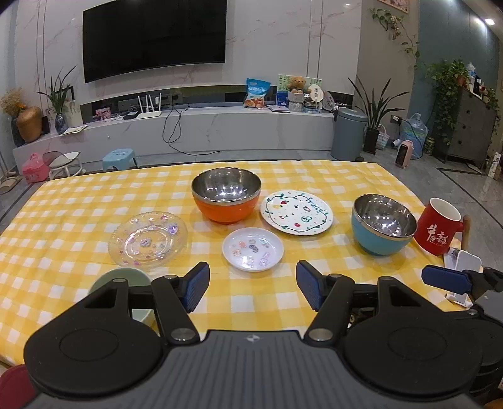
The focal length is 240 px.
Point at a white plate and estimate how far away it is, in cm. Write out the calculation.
Position in the image: (236, 249)
Edges: (222, 249), (283, 249)
Apparent size = 283 − 222 = 61 px
Real size ≈ 9.6 cm
Distance from the camera = focal length × real size / apparent size = 240 × 9.6 / 61 = 37.8 cm
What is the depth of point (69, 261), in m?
0.322
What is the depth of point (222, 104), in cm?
176.4
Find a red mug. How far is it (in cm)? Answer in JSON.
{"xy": [439, 223], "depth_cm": 33.1}
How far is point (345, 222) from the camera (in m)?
0.445
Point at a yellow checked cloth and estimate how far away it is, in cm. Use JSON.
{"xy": [55, 244], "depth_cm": 34.9}
